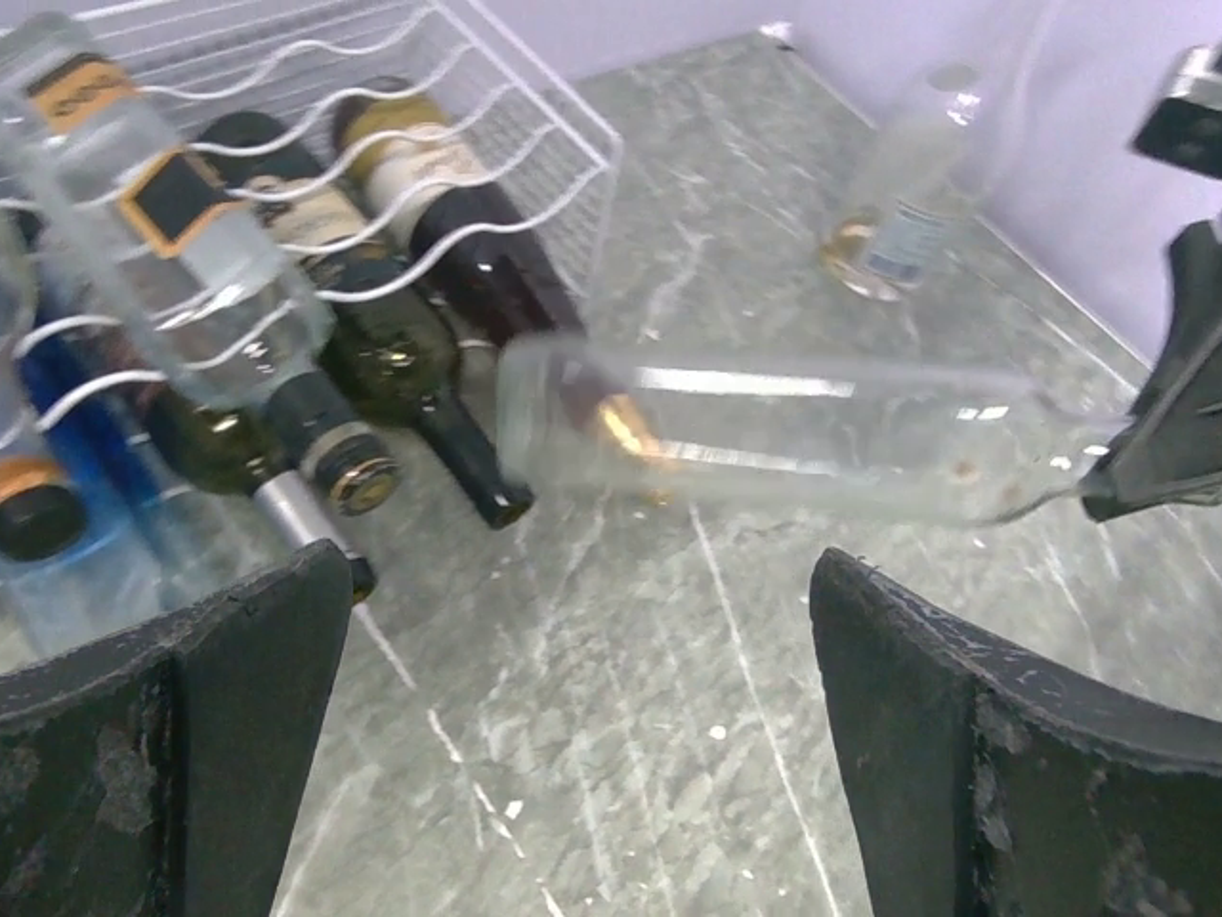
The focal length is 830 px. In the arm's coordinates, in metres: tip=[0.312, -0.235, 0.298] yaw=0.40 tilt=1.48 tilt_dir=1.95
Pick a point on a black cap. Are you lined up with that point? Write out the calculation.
Black cap: pixel (37, 524)
Spot straight below the gripper: (476, 836)
Offset right in the image ≈ -0.159 m
Offset up in the image ≈ 0.062 m
Image right, in the arm's axes = (cos(yaw), sin(yaw)) = (cos(0.40), sin(0.40)) = (0.921, 0.389)
Image up, in the arm's axes = (-sin(yaw), cos(yaw)) = (-0.389, 0.921)
Move = offset right * image right + offset up * image up = -0.159 * (0.921, 0.389) + 0.062 * (-0.389, 0.921) = (-0.171, -0.005) m
Goal = tip + move = (0.312, -0.235) + (-0.171, -0.005) = (0.141, -0.240) m
Length of the move = sqrt((-0.171)^2 + (-0.005)^2) = 0.171 m
Lined up (within 0.02 m)? 0.171 >= 0.02, so no
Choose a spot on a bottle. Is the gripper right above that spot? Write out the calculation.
Bottle: pixel (222, 314)
Spot straight below the gripper: (476, 836)
Offset right in the image ≈ -0.121 m
Offset up in the image ≈ 0.148 m
Image right, in the arm's axes = (cos(yaw), sin(yaw)) = (cos(0.40), sin(0.40)) = (0.921, 0.389)
Image up, in the arm's axes = (-sin(yaw), cos(yaw)) = (-0.389, 0.921)
Move = offset right * image right + offset up * image up = -0.121 * (0.921, 0.389) + 0.148 * (-0.389, 0.921) = (-0.169, 0.089) m
Goal = tip + move = (0.312, -0.235) + (-0.169, 0.089) = (0.143, -0.146) m
Length of the move = sqrt((-0.169)^2 + 0.089^2) = 0.191 m
Lined up (within 0.02 m)? 0.191 >= 0.02, so no
